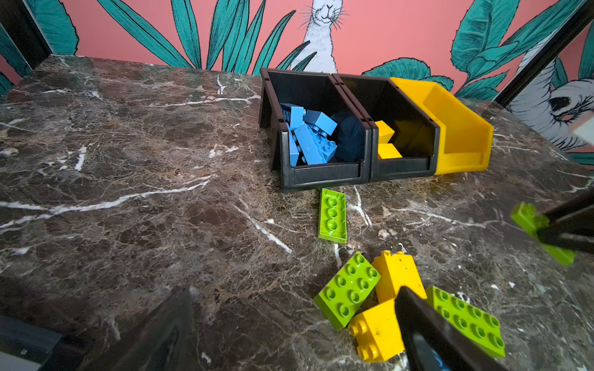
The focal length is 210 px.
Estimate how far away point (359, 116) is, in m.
0.28
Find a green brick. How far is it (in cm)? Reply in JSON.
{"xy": [341, 296], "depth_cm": 19.0}
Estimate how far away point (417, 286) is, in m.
0.20
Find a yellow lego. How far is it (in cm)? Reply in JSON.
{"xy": [397, 268], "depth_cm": 20.4}
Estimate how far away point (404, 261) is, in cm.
21.1
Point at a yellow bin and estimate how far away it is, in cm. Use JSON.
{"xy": [465, 130], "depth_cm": 37.1}
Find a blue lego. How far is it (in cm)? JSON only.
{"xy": [316, 119], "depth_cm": 30.4}
